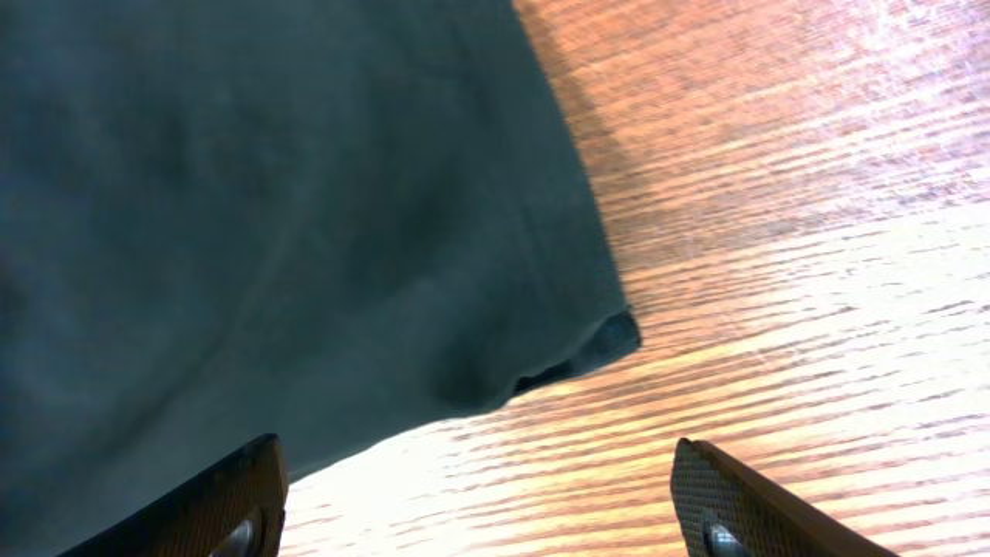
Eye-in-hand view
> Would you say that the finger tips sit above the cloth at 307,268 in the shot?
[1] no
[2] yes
[1]
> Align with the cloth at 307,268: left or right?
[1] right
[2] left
[2]
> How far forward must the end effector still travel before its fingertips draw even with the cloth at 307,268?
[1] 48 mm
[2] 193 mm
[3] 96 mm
[1]
